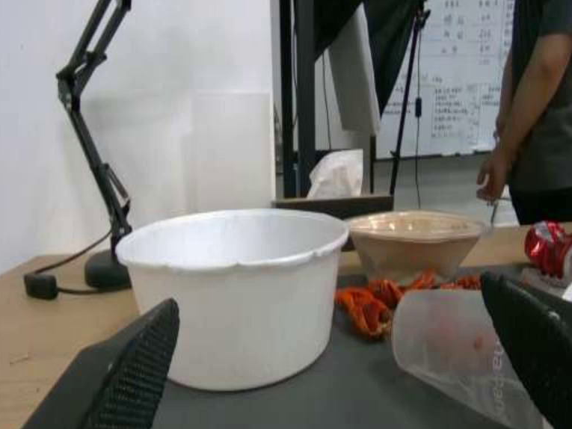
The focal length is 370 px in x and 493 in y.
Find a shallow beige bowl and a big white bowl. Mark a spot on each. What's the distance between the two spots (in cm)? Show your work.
Shallow beige bowl: pixel (400, 244), depth ≈ 45.9 cm
Big white bowl: pixel (248, 274), depth ≈ 27.7 cm
Difference in the image plane ≈ 17.0 cm
Depth difference = 45.9 - 27.7 = 18.2 cm
Straight-line distance = √(difference in the image plane² + depth difference²) = √(17.0² + 18.2²) = 24.9 cm
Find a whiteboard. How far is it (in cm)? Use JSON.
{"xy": [467, 31], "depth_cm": 226.1}
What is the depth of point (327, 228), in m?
0.42
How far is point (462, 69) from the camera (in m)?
2.30
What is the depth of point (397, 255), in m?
0.47
